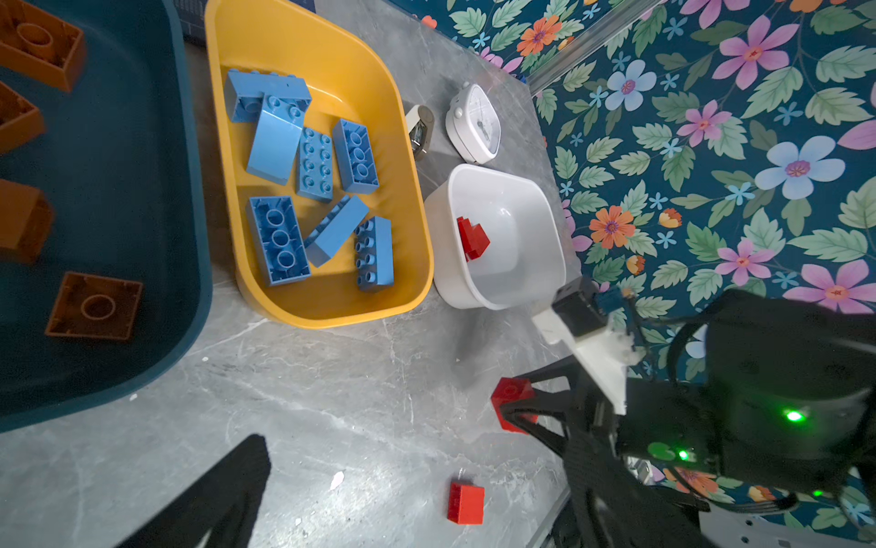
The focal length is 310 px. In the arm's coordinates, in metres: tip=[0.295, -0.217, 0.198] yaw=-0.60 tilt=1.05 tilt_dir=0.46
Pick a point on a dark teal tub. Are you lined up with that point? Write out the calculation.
Dark teal tub: pixel (142, 213)
Where the gripper would land if lowered vertically: (265, 425)
Offset right in the picture ≈ -0.102 m
Offset up in the picture ≈ 0.126 m
Picture right, in the arm's axes = (cos(yaw), sin(yaw)) = (cos(-0.60), sin(-0.60)) = (0.825, -0.565)
Picture up, in the arm's axes = (-sin(yaw), cos(yaw)) = (0.565, 0.825)
Move = offset right × picture right + offset up × picture up = -0.102 × (0.825, -0.565) + 0.126 × (0.565, 0.825) = (-0.013, 0.162) m
Target = tip + move = (0.295, -0.217) + (-0.013, 0.162) = (0.282, -0.055) m
Length of the move = √((-0.013)² + 0.162²) = 0.163 m
Lined up (within 0.02 m)? 0.163 ≥ 0.02, so no
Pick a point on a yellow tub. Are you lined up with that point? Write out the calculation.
Yellow tub: pixel (284, 38)
Where the gripper would land if lowered vertically: (265, 425)
Offset right in the picture ≈ -0.049 m (as if seen from straight overhead; perspective puts the point's pixel right of the landing spot)
Offset up in the picture ≈ 0.288 m
Picture right, in the arm's axes = (cos(yaw), sin(yaw)) = (cos(-0.60), sin(-0.60)) = (0.825, -0.565)
Picture up, in the arm's axes = (-sin(yaw), cos(yaw)) = (0.565, 0.825)
Move = offset right × picture right + offset up × picture up = -0.049 × (0.825, -0.565) + 0.288 × (0.565, 0.825) = (0.122, 0.265) m
Target = tip + move = (0.295, -0.217) + (0.122, 0.265) = (0.417, 0.048) m
Length of the move = √(0.122² + 0.265²) = 0.292 m
Lined up (within 0.02 m)? 0.292 ≥ 0.02, so no
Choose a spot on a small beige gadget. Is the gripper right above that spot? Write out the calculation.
Small beige gadget: pixel (419, 128)
Where the gripper would land if lowered vertically: (265, 425)
Offset right in the picture ≈ 0.118 m
Offset up in the picture ≈ 0.322 m
Picture right, in the arm's axes = (cos(yaw), sin(yaw)) = (cos(-0.60), sin(-0.60)) = (0.825, -0.565)
Picture up, in the arm's axes = (-sin(yaw), cos(yaw)) = (0.565, 0.825)
Move = offset right × picture right + offset up × picture up = 0.118 × (0.825, -0.565) + 0.322 × (0.565, 0.825) = (0.279, 0.199) m
Target = tip + move = (0.295, -0.217) + (0.279, 0.199) = (0.574, -0.018) m
Length of the move = √(0.279² + 0.199²) = 0.343 m
Lined up (within 0.02 m)? 0.343 ≥ 0.02, so no
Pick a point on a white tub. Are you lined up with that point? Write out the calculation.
White tub: pixel (520, 189)
Where the gripper would land if lowered vertically: (265, 425)
Offset right in the picture ≈ 0.292 m
Offset up in the picture ≈ 0.298 m
Picture right, in the arm's axes = (cos(yaw), sin(yaw)) = (cos(-0.60), sin(-0.60)) = (0.825, -0.565)
Picture up, in the arm's axes = (-sin(yaw), cos(yaw)) = (0.565, 0.825)
Move = offset right × picture right + offset up × picture up = 0.292 × (0.825, -0.565) + 0.298 × (0.565, 0.825) = (0.409, 0.081) m
Target = tip + move = (0.295, -0.217) + (0.409, 0.081) = (0.704, -0.136) m
Length of the move = √(0.409² + 0.081²) = 0.417 m
Lined up (within 0.02 m)? 0.417 ≥ 0.02, so no
